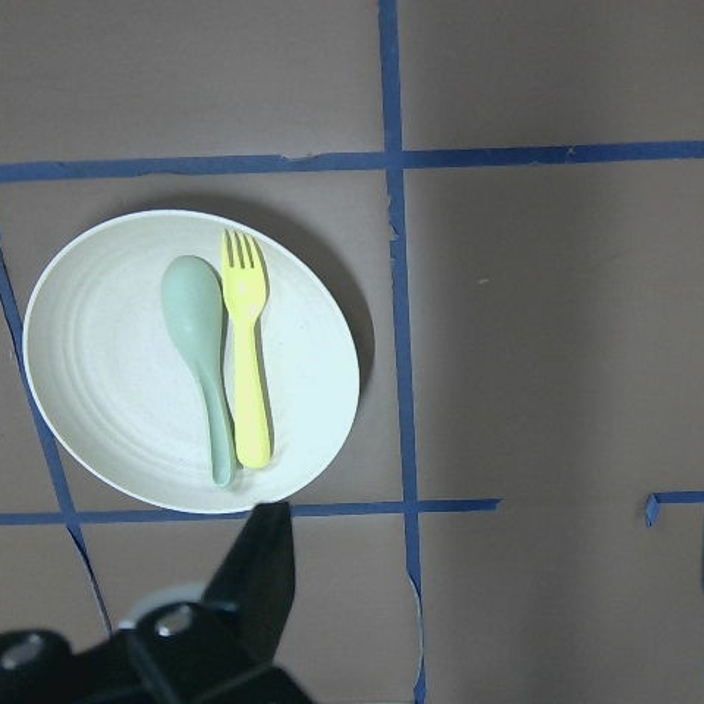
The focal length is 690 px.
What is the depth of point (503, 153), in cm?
38.9
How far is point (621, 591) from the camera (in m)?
0.510
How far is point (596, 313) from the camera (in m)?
0.426
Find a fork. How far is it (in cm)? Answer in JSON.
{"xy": [241, 257], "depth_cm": 39.7}
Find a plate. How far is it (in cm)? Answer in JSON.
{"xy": [115, 389], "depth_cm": 44.2}
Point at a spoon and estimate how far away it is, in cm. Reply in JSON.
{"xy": [192, 304], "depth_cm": 41.4}
